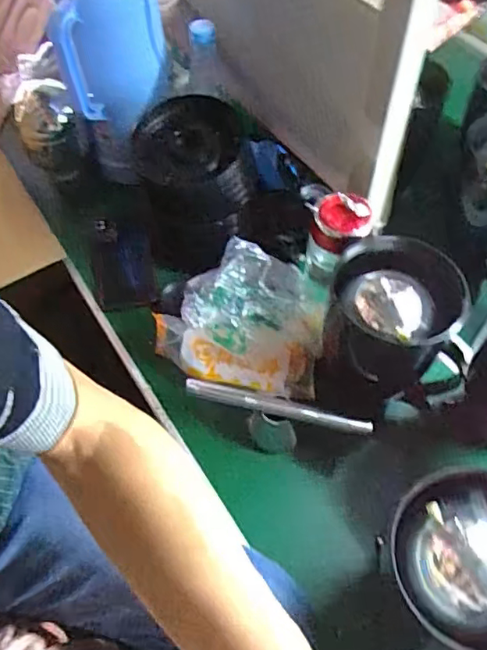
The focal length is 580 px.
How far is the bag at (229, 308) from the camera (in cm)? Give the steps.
Edge pixels: (153, 316), (325, 315)
Real span ≈ 20.0 cm
Span in pixels = √((325 − 153)² + (316 − 315)²) = 172 px
Distance from the camera = focal length × real span ÷ span in pixels = 580 × 20.0 ÷ 172 = 67.4 cm
